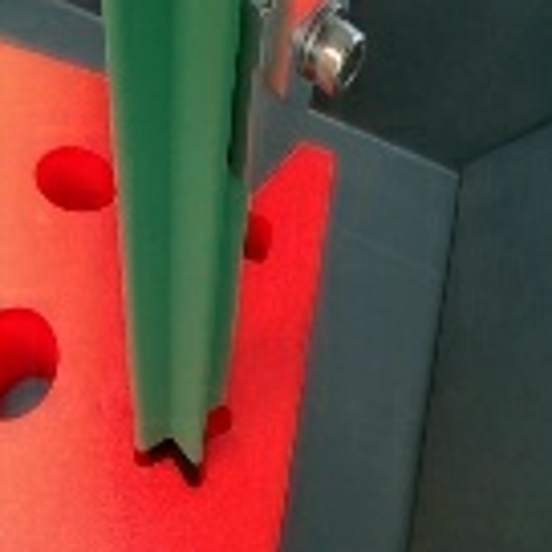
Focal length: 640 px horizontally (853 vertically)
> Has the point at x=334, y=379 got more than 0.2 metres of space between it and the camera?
Yes
